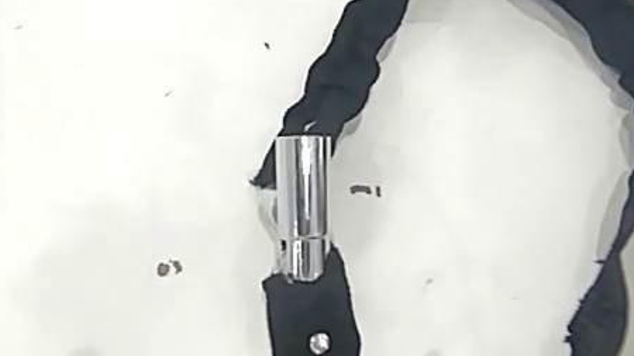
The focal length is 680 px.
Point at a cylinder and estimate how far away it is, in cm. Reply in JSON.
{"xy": [300, 208], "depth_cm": 22.9}
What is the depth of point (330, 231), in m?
0.233
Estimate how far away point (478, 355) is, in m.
0.236
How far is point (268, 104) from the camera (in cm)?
27.9
